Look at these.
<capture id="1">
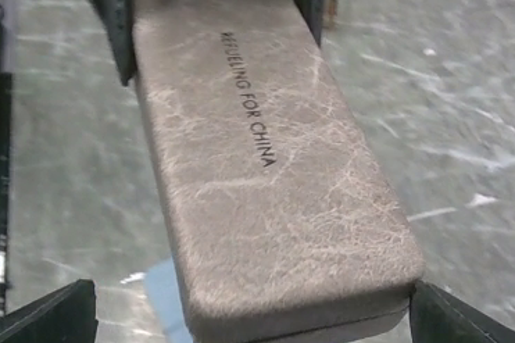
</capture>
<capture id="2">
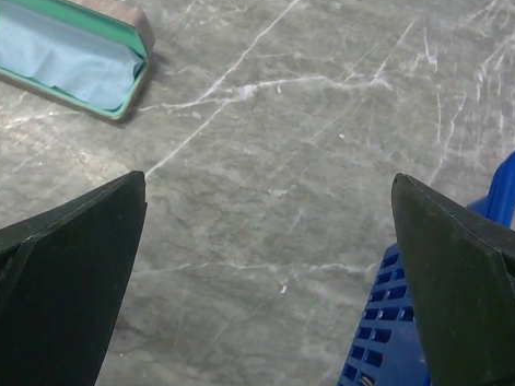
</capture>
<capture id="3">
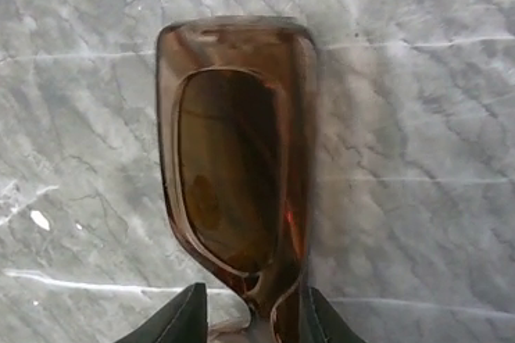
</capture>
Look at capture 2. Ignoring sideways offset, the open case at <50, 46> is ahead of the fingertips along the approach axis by 9 in.
